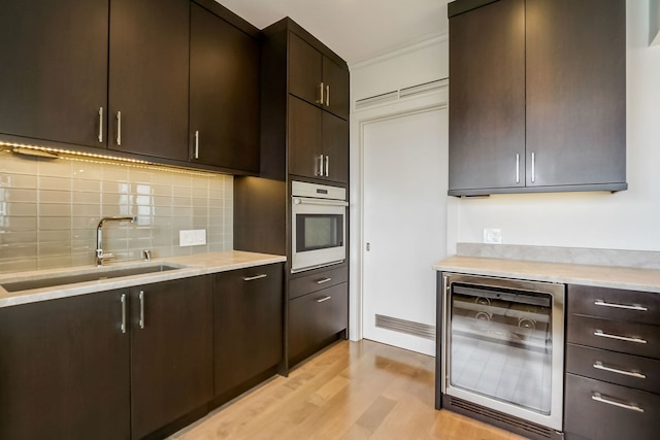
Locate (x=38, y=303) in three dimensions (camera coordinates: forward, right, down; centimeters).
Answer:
(123, -118, 34)

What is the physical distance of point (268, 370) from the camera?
233 centimetres

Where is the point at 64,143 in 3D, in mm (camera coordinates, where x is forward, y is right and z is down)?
(1471, -1290, -371)

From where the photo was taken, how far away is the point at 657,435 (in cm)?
139

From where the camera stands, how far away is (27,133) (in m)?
1.36

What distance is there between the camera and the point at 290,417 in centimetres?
188

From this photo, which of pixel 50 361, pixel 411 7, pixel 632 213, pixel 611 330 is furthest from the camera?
pixel 411 7

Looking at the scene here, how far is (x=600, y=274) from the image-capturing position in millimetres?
1634

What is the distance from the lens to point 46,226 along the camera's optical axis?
1671mm

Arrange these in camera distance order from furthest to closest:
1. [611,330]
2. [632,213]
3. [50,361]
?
[632,213]
[611,330]
[50,361]

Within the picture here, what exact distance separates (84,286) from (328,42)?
255 centimetres

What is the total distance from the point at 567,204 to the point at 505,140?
2.04 ft

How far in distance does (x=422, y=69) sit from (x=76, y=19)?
2372mm

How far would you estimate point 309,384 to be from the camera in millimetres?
2250

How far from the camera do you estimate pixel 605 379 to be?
1.50m

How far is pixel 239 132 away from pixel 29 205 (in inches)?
51.0

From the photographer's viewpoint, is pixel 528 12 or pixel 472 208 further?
pixel 472 208

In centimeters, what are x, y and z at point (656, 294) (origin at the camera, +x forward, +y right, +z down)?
(140, 151, 34)

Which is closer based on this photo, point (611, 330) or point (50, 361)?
point (50, 361)

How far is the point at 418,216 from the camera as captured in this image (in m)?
2.79

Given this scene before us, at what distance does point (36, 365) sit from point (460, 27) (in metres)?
2.99

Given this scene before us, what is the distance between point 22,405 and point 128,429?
0.47m
